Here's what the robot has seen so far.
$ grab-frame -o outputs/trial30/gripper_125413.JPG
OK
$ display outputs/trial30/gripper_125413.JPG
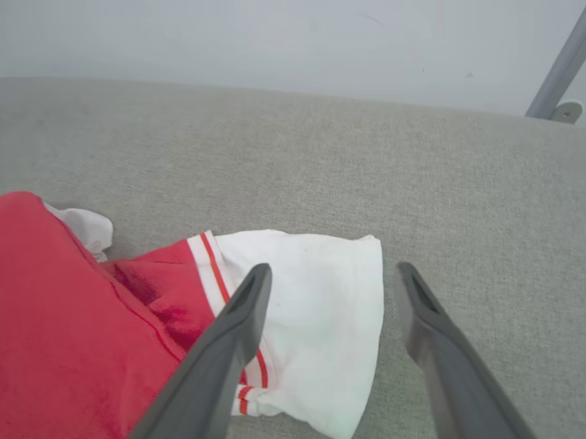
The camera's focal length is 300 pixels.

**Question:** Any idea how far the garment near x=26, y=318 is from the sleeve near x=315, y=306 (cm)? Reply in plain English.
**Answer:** The sleeve near x=315, y=306 lies at a distance from the garment near x=26, y=318 of about 16.7 centimeters.

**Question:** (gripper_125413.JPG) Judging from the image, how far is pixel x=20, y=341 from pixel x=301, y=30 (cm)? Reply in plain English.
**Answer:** The distance separating pixel x=20, y=341 and pixel x=301, y=30 is roughly 43.7 centimeters.

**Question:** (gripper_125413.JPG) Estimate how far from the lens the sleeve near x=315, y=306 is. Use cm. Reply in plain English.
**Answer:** The distance from the camera to the sleeve near x=315, y=306 is 19.3 centimeters.

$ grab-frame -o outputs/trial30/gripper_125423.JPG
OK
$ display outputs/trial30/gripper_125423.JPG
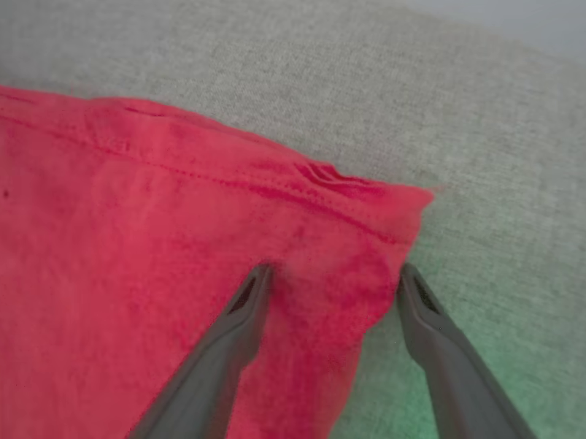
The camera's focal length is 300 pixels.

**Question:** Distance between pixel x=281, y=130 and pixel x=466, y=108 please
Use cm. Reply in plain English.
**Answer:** Pixel x=281, y=130 and pixel x=466, y=108 sit about 8.4 centimeters from each other.

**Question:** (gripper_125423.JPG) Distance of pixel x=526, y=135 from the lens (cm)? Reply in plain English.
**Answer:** Along the camera's viewing axis, pixel x=526, y=135 is 12.1 centimeters out.

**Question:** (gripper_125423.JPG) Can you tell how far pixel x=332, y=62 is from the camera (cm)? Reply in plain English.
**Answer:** The range from the camera to pixel x=332, y=62 is 14.4 centimeters.

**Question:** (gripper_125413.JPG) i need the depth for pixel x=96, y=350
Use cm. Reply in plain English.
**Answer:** Seen from the camera, pixel x=96, y=350 lies at a depth of 17.1 centimeters.

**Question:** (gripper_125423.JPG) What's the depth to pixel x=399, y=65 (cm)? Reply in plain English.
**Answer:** Pixel x=399, y=65 lies at roughly 13.8 centimeters from the camera.

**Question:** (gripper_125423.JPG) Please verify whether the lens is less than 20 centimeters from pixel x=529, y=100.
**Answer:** yes

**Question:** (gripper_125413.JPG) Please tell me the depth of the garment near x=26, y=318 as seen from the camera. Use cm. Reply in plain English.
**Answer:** Looking through the camera, the garment near x=26, y=318 is about 18.5 centimeters away.

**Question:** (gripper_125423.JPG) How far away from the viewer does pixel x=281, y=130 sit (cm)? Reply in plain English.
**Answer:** The depth of pixel x=281, y=130 is 13.9 centimeters.

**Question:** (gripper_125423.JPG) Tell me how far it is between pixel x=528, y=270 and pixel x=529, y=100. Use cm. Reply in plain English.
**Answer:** Pixel x=529, y=100 lies at a distance from pixel x=528, y=270 of about 7.6 centimeters.

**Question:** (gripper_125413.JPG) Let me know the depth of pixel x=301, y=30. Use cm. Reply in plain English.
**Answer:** The distance between the lens and pixel x=301, y=30 is 41.6 centimeters.

